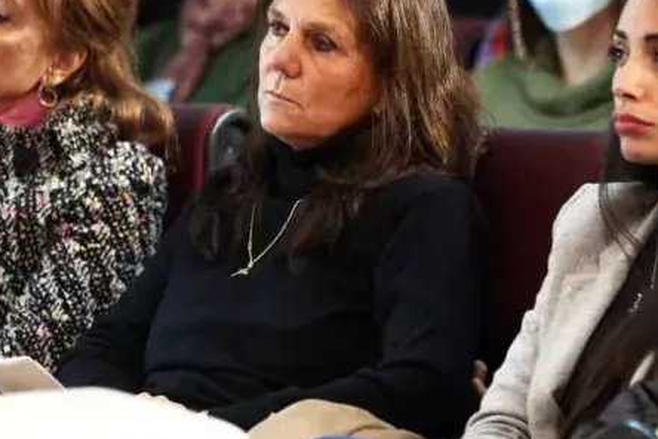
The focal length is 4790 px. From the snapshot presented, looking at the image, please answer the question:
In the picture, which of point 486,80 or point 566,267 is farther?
point 486,80

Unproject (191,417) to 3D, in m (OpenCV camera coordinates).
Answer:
(-0.14, 0.21, 5.04)

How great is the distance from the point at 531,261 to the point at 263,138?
0.45 m

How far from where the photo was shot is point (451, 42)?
697 cm

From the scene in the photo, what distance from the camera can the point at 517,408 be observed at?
6.25 metres

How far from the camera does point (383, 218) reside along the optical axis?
6.66 meters

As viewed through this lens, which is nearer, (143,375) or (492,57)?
(143,375)

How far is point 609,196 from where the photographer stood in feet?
21.0

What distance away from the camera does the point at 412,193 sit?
21.8 ft

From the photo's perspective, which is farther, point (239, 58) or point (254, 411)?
point (239, 58)

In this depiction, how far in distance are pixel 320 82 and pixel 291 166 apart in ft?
0.62

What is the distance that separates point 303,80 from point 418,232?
33cm

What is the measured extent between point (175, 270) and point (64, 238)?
0.66ft

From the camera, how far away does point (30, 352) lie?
701cm

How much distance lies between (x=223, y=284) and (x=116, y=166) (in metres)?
0.39

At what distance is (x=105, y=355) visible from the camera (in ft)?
22.8

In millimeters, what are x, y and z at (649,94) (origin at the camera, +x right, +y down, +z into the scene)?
(409, -160, 6109)

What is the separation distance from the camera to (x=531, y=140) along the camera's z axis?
7000mm

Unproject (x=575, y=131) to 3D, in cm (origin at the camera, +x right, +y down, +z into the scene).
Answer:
(36, -13, 704)

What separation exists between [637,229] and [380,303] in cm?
45

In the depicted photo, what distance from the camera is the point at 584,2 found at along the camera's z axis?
28.6 ft
